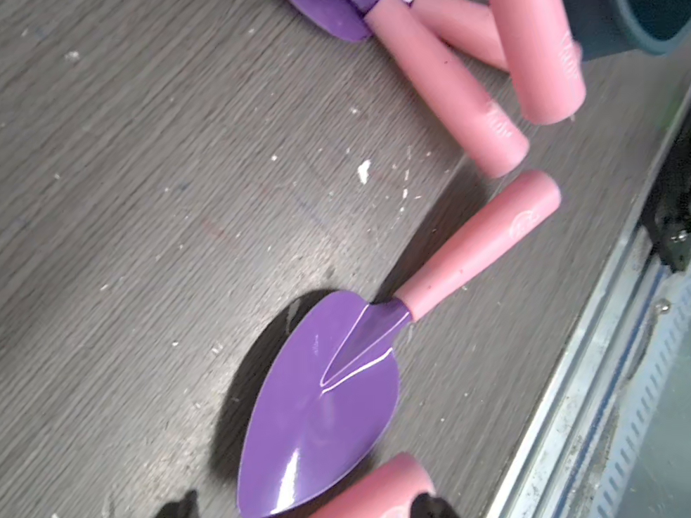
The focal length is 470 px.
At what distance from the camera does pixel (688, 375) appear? I'd estimate 17.2 in.
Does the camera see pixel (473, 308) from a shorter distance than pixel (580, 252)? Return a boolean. true
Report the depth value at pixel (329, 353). 8.5 in.
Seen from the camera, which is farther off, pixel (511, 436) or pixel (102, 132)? That would be pixel (511, 436).
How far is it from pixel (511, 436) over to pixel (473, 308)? About 3.3 in, straight-line.
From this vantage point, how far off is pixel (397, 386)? Maybe 9.3 in.
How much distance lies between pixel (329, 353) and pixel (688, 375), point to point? About 14.8 in, straight-line.
